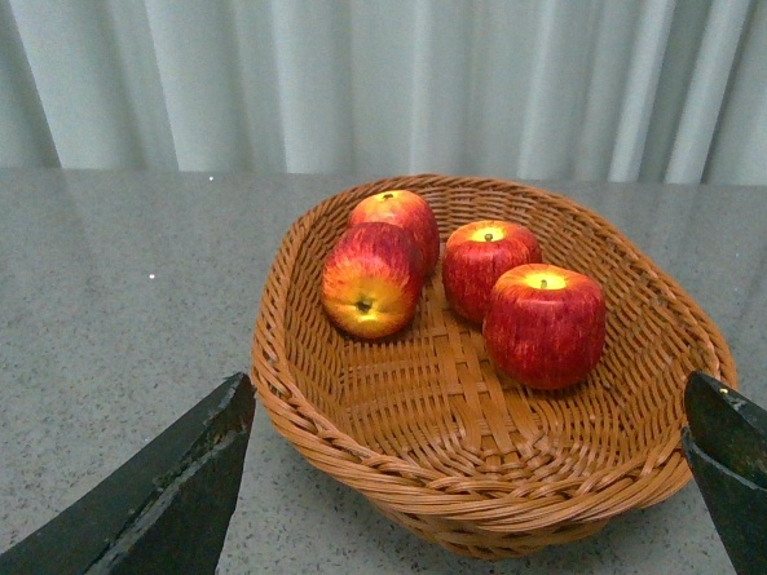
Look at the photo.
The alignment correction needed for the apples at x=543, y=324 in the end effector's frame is 2 inches right and 4 inches down.
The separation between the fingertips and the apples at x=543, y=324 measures 7 inches.
